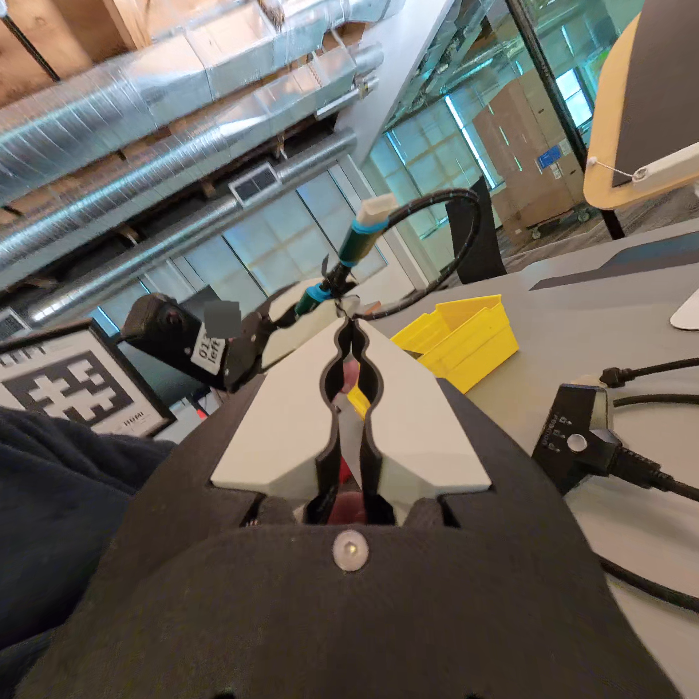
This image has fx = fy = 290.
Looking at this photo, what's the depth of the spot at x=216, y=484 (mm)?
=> Roughly 64 millimetres
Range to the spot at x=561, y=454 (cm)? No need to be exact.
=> Roughly 26 centimetres
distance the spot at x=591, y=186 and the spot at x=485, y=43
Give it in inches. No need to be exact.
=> Roughly 244 inches
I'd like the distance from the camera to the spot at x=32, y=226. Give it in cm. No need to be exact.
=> Roughly 253 centimetres
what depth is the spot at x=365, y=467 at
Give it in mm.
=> Roughly 105 millimetres
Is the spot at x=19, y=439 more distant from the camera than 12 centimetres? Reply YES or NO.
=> YES
